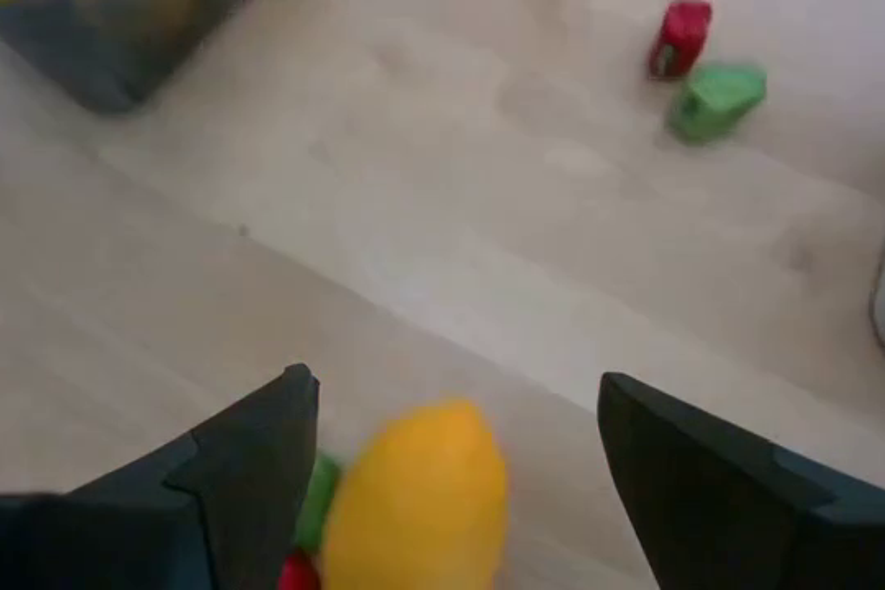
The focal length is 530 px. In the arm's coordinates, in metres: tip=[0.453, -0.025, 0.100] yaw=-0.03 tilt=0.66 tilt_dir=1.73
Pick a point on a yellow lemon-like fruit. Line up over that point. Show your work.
Yellow lemon-like fruit: pixel (422, 494)
Where the gripper would land: (478, 415)
Gap right in the image ≈ -0.017 m
Gap up in the image ≈ -0.024 m
Image right, in the arm's axes = (cos(yaw), sin(yaw)) = (cos(-0.03), sin(-0.03)) = (1.000, -0.030)
Image up, in the arm's axes = (-sin(yaw), cos(yaw)) = (0.030, 1.000)
Move = gap right * image right + gap up * image up = -0.017 * (1.000, -0.030) + (-0.024) * (0.030, 1.000) = (-0.018, -0.023) m
New position = tip + move = (0.453, -0.025) + (-0.018, -0.023) = (0.435, -0.048) m
Length of the move = sqrt((-0.018)^2 + (-0.023)^2) = 0.029 m
Lined up before moving (within 0.02 m)? 0.029 >= 0.02, so no
